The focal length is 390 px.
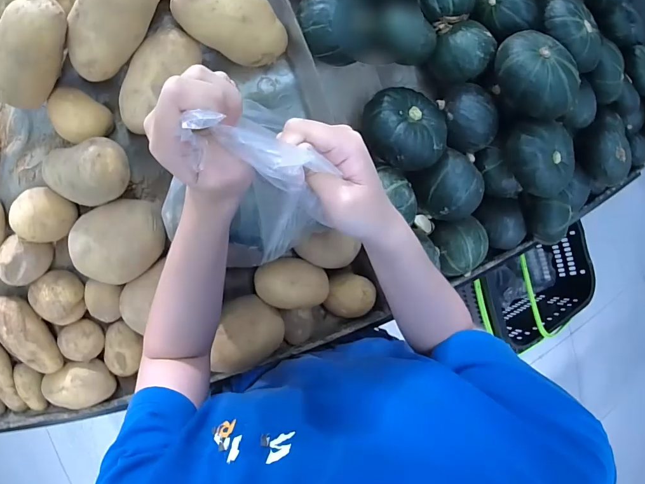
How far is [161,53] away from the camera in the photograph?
34.7 cm

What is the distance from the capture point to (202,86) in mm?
163

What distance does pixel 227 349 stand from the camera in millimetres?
441

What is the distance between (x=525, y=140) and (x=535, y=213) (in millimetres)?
127

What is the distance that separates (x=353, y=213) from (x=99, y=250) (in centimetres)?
28.6

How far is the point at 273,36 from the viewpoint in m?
0.373

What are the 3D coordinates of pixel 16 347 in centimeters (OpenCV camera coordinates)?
(-39.8, 15.2, 38.9)

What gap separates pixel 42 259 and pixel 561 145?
0.681m

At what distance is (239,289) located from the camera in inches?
19.71

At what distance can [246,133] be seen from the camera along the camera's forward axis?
190 mm

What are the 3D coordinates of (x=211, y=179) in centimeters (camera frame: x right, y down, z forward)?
(-5.9, -3.3, 20.0)

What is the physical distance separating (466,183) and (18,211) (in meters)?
0.538

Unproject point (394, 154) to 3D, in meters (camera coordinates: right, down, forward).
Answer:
(0.082, -0.095, 0.422)

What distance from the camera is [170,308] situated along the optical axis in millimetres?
306

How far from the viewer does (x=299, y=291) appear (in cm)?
45.5

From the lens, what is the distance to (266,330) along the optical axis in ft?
1.485

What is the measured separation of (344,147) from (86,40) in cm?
30.2

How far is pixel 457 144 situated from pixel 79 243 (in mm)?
468
